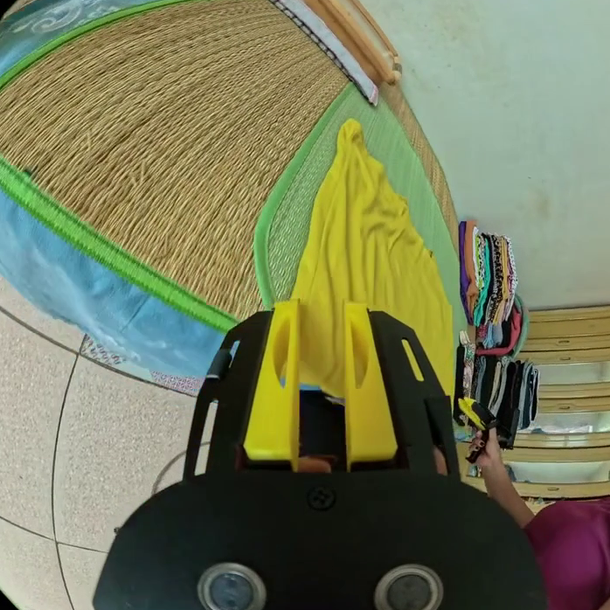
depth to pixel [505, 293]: 46 inches
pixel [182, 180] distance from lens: 9 inches
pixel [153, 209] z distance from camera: 8 inches
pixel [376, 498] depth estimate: 2 inches
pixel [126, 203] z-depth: 7 inches
